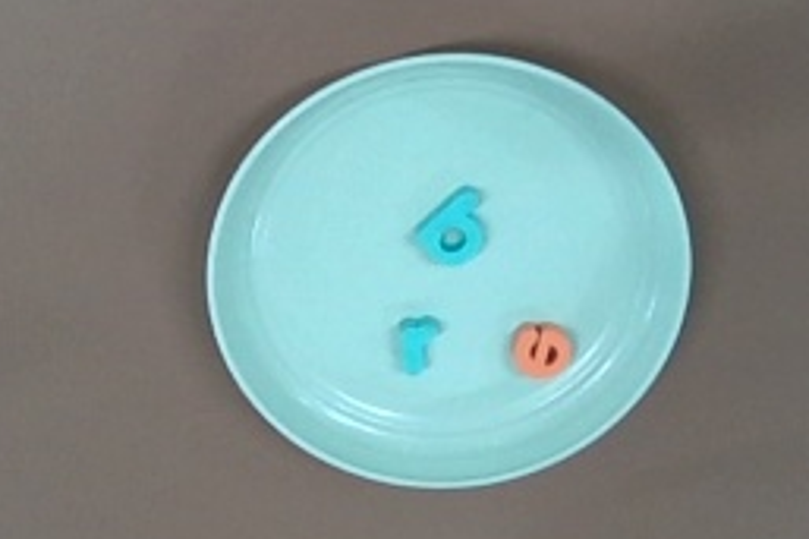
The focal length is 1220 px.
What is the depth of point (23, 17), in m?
0.477
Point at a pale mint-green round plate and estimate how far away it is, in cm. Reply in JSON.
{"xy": [319, 260], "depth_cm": 51.6}
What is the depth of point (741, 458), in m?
0.565
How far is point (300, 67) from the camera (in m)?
0.486
